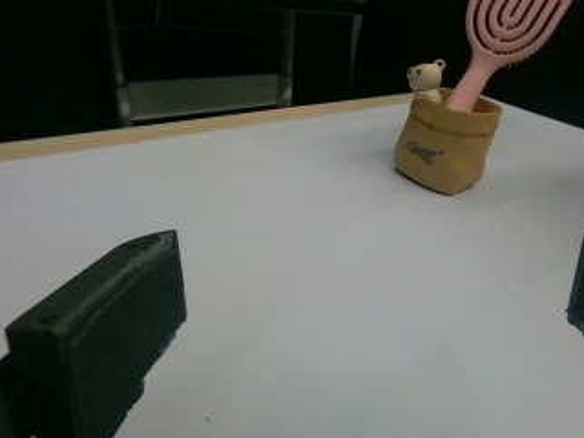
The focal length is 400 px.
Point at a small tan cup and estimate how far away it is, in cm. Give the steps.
Location: (444, 141)
Endpoints: (404, 126), (485, 153)
Size in pixels = sqrt((485 - 404)**2 + (153 - 126)**2) = 85 px
Physical size ~ 7.6 cm
Distance from the camera = focal length * physical size / size in pixels = 400 * 7.6 / 85 = 35.8 cm
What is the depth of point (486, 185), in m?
0.396
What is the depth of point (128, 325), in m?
0.067
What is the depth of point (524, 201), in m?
0.375
